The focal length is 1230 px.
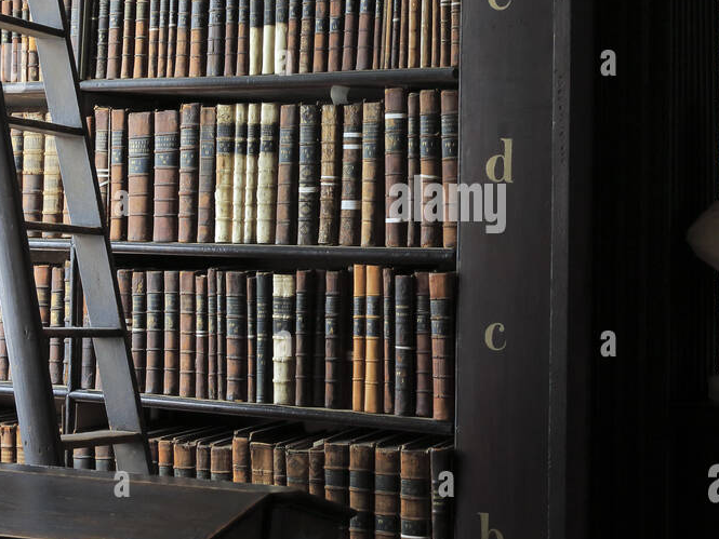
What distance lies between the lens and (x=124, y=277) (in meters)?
3.53

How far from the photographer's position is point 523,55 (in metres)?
2.65

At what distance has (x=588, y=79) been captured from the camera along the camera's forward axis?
2.51 m

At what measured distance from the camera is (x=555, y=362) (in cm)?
253

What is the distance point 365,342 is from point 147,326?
71 centimetres

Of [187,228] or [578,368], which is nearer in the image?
[578,368]

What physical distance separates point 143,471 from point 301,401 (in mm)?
468

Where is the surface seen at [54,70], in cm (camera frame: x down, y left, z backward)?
(-47, 72, -296)

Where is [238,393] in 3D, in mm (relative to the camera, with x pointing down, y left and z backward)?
(334, 323, -3333)

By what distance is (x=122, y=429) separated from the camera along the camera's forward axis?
2.97 m

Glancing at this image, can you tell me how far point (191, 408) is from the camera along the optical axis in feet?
11.2

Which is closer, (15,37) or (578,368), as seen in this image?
(578,368)

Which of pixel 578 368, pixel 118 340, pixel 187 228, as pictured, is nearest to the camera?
pixel 578 368

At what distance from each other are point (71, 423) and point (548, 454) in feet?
5.26

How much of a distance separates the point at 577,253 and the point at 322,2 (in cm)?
118

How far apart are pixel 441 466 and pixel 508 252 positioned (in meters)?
0.54

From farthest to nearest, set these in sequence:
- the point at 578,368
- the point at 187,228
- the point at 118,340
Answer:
the point at 187,228 > the point at 118,340 > the point at 578,368

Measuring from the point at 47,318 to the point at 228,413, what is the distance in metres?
0.71

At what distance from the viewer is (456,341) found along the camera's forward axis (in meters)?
2.87

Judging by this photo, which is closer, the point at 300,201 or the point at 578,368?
the point at 578,368

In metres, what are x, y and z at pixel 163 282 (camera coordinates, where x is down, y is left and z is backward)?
(0.04, 0.54, -3.46)

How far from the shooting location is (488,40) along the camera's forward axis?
2.71 meters

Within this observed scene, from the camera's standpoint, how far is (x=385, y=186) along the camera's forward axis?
3128 mm
